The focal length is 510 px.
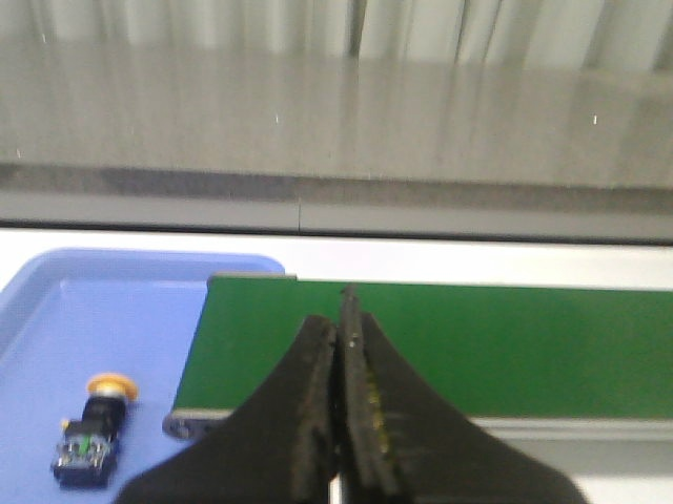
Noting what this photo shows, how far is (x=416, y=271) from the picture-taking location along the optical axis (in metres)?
0.602

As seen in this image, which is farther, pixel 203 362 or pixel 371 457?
pixel 203 362

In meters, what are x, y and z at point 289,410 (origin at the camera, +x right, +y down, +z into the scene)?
(-0.007, 0.027, 0.077)

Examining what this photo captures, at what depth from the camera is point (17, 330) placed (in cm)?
47.6

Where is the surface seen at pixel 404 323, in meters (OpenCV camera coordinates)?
(0.055, 0.079, 0.427)

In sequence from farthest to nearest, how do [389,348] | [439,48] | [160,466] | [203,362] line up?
[439,48] → [203,362] → [389,348] → [160,466]

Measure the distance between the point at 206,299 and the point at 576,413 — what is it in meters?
0.295

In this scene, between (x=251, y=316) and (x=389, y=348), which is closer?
(x=389, y=348)

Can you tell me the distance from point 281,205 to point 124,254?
0.601 feet

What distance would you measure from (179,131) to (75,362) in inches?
13.04

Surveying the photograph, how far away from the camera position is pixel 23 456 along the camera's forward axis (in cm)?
38.1

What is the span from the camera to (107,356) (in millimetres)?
461

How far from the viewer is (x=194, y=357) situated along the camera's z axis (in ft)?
1.261

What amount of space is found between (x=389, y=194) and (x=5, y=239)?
17.66 inches

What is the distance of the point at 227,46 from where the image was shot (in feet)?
3.694

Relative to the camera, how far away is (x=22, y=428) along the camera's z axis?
1.307ft

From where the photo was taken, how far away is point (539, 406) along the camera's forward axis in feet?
1.186

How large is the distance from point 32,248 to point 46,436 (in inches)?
10.51

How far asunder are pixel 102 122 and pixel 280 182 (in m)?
0.274

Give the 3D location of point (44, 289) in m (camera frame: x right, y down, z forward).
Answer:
(-0.292, 0.061, 0.519)

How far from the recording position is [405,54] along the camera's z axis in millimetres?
1150

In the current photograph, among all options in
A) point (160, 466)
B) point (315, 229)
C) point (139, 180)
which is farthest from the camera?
point (315, 229)

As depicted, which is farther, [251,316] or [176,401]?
[251,316]
